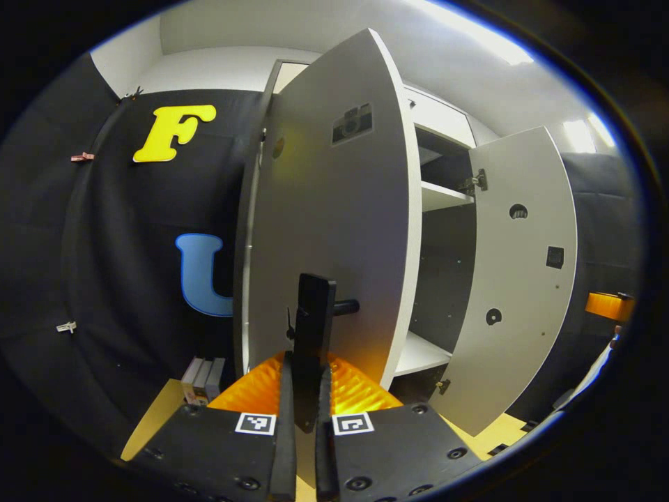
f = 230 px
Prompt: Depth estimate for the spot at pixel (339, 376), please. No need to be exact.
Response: That's 9 centimetres.

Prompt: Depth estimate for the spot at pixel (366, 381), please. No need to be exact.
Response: That's 9 centimetres.

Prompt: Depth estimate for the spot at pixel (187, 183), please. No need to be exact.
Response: That's 24 centimetres.

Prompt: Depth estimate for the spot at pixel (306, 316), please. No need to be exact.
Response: That's 10 centimetres.

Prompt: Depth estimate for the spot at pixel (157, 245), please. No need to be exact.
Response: That's 23 centimetres.

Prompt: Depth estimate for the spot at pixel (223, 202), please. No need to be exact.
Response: That's 26 centimetres.

